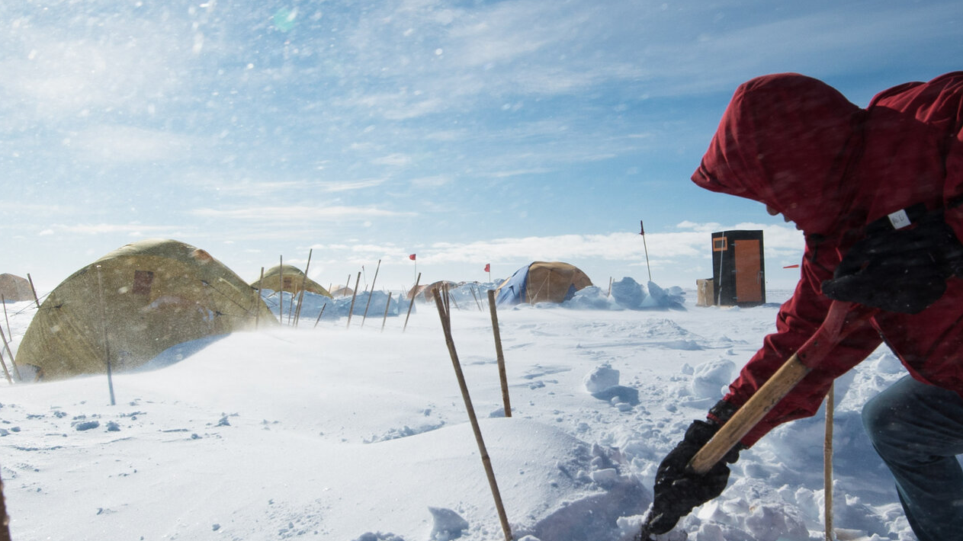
width (the black glove @ 901,264) - 0.5 feet
viewer distance to the shovel @ 736,432 - 6.5 feet
the black glove @ 901,264 overall length - 0.8 feet
the black glove @ 901,264 distance from viewpoint - 5.1 feet
